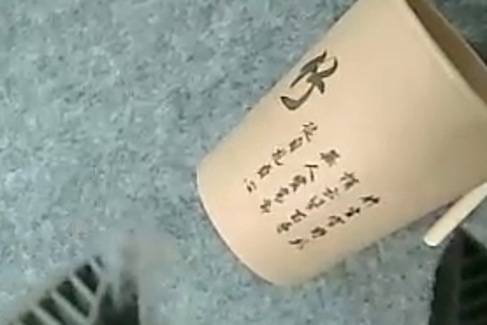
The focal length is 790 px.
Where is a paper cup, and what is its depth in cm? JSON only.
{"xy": [389, 120], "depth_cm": 21.4}
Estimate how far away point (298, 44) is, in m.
0.308
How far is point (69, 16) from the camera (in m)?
0.373
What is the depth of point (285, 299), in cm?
28.6
